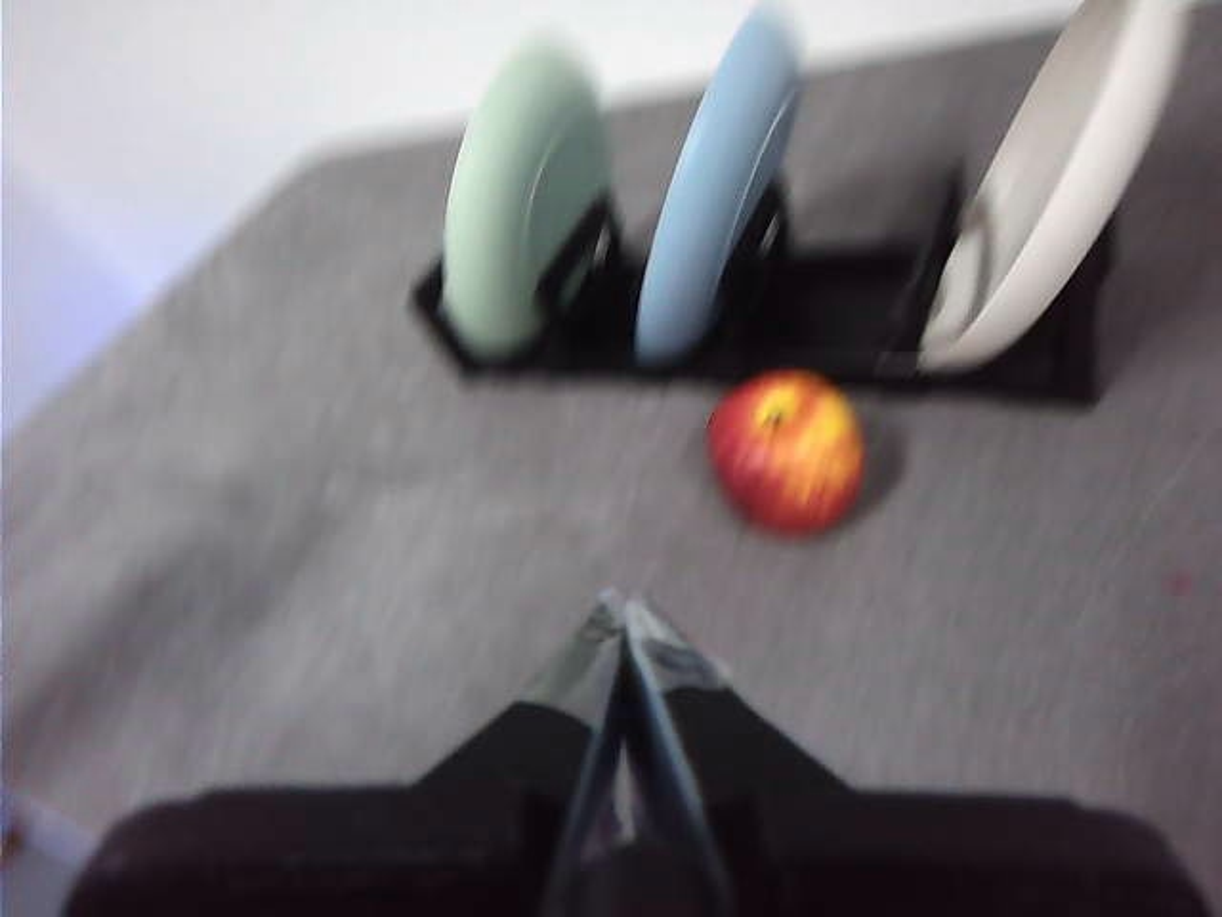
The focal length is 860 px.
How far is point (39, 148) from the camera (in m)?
1.179
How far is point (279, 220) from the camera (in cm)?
94.8
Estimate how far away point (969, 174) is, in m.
0.571
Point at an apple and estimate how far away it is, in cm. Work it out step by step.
Position in the image: (787, 449)
Endpoints: (758, 376), (819, 529)
Size in the image = sqrt((819 - 758)^2 + (529 - 376)^2) = 165 px
Physical size ≈ 7.8 cm
Depth = focal length * physical size / size in the image = 860 * 7.8 / 165 = 40.7 cm
